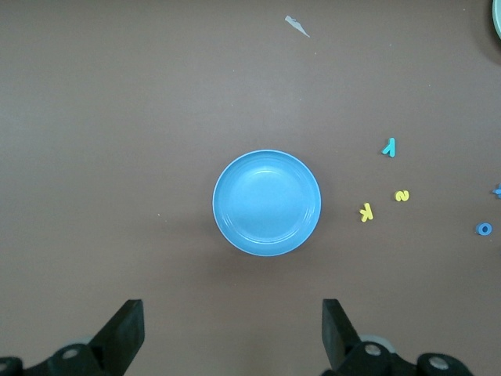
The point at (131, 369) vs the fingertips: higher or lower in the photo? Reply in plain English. In the photo, the point at (131, 369) appears lower than the fingertips.
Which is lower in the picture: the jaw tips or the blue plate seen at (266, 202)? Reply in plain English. In the picture, the jaw tips appear lower than the blue plate seen at (266, 202).
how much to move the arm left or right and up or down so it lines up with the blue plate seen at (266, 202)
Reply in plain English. Correction is 0.035 meters right and 0.006 meters up.
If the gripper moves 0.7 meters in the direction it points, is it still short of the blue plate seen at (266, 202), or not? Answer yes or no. No.
